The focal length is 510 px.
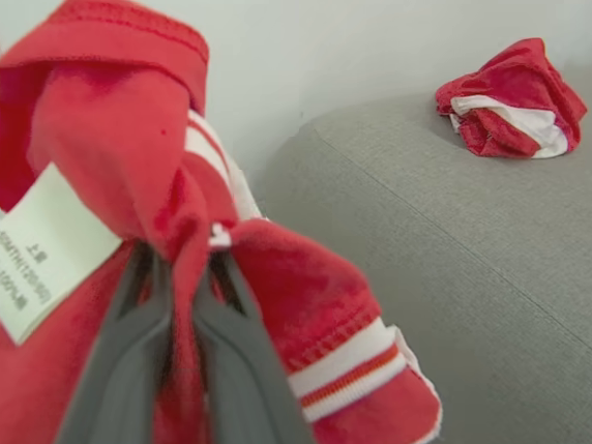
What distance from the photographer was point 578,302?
49.5 centimetres

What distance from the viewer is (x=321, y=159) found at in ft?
2.112

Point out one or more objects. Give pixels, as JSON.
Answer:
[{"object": "red garment", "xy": [94, 115]}]

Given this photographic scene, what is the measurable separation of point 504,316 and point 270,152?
44.8 cm

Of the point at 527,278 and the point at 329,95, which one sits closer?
the point at 527,278

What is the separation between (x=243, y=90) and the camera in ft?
2.399

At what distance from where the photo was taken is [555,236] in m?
0.538

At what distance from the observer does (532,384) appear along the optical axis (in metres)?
0.490

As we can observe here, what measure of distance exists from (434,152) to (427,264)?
0.465ft

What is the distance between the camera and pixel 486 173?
0.598m

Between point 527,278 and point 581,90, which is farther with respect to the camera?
point 581,90

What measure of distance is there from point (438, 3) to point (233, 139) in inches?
15.97

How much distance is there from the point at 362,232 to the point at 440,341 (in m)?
0.129

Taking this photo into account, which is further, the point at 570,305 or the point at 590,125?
the point at 590,125

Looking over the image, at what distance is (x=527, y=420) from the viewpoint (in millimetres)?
497

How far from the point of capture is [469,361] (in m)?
0.525

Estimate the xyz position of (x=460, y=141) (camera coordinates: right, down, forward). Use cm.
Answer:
(18.1, -9.4, 63.9)

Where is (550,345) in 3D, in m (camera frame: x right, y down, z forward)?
(0.199, 0.097, 0.486)
